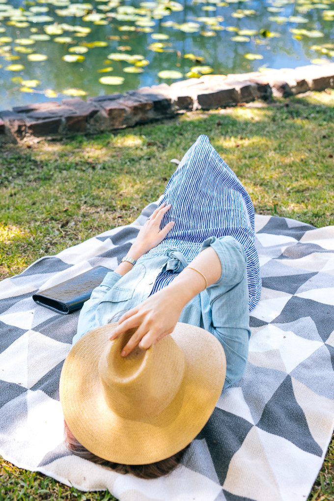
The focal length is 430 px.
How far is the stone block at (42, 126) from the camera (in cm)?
436.3
